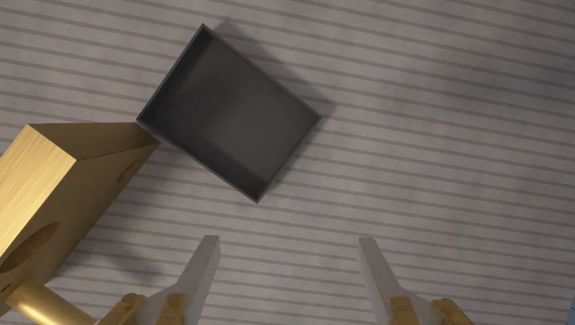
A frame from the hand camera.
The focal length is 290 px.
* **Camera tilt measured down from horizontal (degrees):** 81
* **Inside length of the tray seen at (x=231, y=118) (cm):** 13.6
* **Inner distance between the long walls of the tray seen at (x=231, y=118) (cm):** 10.4
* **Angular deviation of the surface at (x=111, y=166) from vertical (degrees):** 0
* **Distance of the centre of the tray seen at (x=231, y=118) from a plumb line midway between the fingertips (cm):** 7.7
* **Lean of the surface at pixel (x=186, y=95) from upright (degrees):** 90
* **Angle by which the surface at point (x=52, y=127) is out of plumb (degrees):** 0
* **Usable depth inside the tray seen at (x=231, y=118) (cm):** 2.5
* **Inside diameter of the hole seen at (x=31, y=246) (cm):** 4.3
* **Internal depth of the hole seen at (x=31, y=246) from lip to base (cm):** 1.0
